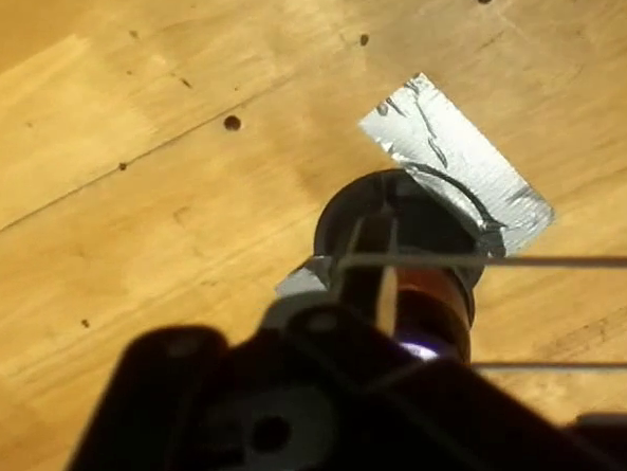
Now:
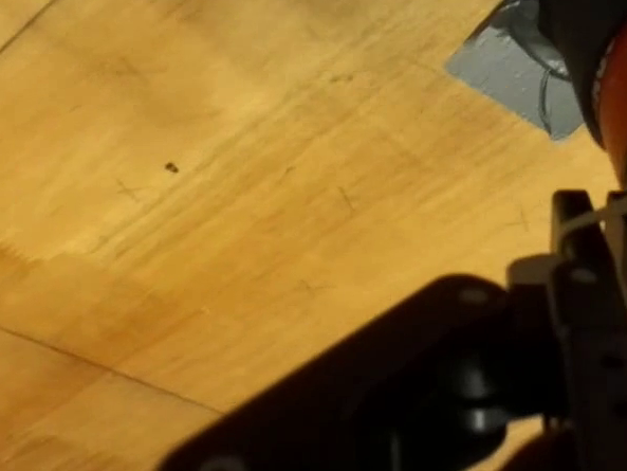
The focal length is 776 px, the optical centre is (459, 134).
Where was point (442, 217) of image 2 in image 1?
hidden
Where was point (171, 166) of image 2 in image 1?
[85, 322]
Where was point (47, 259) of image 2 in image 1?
out of view
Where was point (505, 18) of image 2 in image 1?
[314, 264]
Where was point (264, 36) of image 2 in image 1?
[166, 248]
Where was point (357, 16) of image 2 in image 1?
[225, 246]
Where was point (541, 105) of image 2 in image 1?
hidden
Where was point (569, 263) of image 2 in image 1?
on the gripper
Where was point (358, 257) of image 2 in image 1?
hidden
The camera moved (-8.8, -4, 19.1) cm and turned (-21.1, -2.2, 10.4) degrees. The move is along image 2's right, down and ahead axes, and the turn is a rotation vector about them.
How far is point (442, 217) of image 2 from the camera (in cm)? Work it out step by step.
In image 1: hidden, so can't triangulate
Estimated depth ≈ 35.9 cm
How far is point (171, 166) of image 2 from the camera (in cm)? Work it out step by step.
In image 1: (85, 322)
Lens distortion: small
With the camera's turn undone = (85, 322) rotated by (21.1, 2.2, -10.4) degrees = (146, 92)
Disparity in y = 92 − 166 = -74 px
Pixels from centre = 92 − 134 = -42 px
Depth = (focal length × move down − pixels from centre × move ahead) / disparity = (776 × (-4) − (-42) × 19.1) / (-74) = (-3104 − (-802.2)) / (-74) = -2301.8 / (-74) = 31.1 cm
